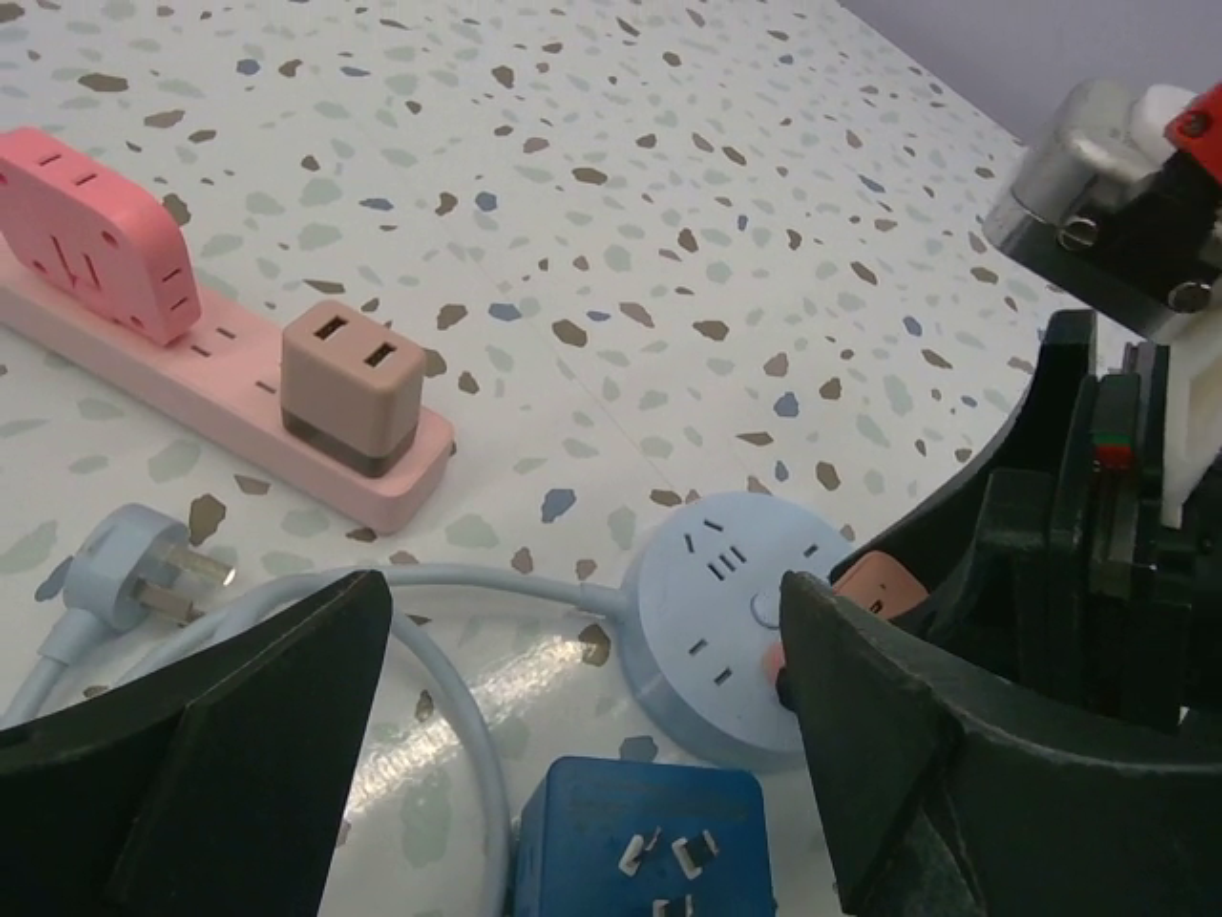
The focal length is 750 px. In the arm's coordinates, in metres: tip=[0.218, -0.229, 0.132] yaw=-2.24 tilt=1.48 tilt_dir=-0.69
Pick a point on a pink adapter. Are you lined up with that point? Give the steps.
Pink adapter: at (90, 239)
Going straight down, the gripper lands at: (508, 754)
Gap right in the image ≈ -0.152 m
Gap up in the image ≈ 0.128 m
Image right, in the arm's axes = (cos(yaw), sin(yaw)) = (cos(-2.24), sin(-2.24)) = (-0.620, -0.784)
Image up, in the arm's axes = (-sin(yaw), cos(yaw)) = (0.784, -0.620)
Move = gap right × image right + gap up × image up = -0.152 × (-0.620, -0.784) + 0.128 × (0.784, -0.620) = (0.195, 0.040) m
Goal = tip + move = (0.218, -0.229) + (0.195, 0.040) = (0.413, -0.189) m
Distance to move = √(0.195² + 0.040²) = 0.199 m
Lined up (within 0.02 m)? 0.199 ≥ 0.02, so no
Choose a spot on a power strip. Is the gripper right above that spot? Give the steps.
Power strip: at (701, 625)
Going straight down, the gripper lands at: (508, 754)
Gap right in the image ≈ 0.060 m
Gap up in the image ≈ 0.040 m
Image right, in the arm's axes = (cos(yaw), sin(yaw)) = (cos(-2.24), sin(-2.24)) = (-0.620, -0.784)
Image up, in the arm's axes = (-sin(yaw), cos(yaw)) = (0.784, -0.620)
Move = gap right × image right + gap up × image up = 0.060 × (-0.620, -0.784) + 0.040 × (0.784, -0.620) = (-0.006, -0.072) m
Goal = tip + move = (0.218, -0.229) + (-0.006, -0.072) = (0.212, -0.301) m
Distance to move = √((-0.006)² + (-0.072)²) = 0.072 m
Lined up (within 0.02 m)? 0.072 ≥ 0.02, so no
